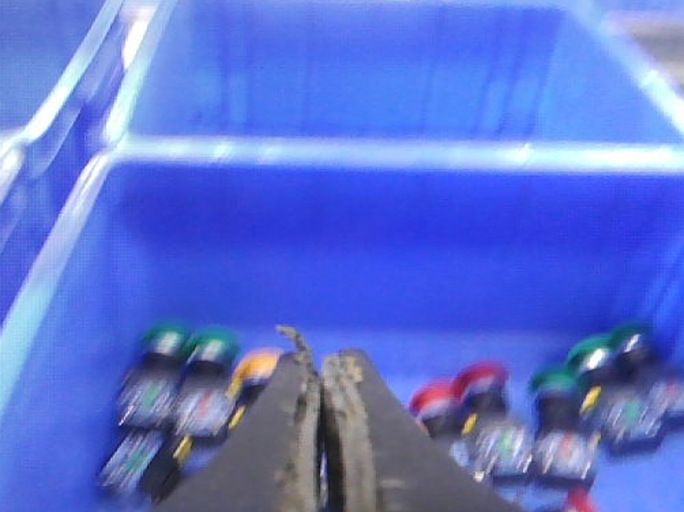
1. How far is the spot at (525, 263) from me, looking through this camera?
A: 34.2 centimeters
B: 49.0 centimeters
B
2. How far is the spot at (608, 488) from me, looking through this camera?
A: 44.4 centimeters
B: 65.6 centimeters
A
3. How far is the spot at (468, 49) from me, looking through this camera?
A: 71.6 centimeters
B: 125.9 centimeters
A
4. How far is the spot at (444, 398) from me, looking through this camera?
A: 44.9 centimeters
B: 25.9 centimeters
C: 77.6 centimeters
A
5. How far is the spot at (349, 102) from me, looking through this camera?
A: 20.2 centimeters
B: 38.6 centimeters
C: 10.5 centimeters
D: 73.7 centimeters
D
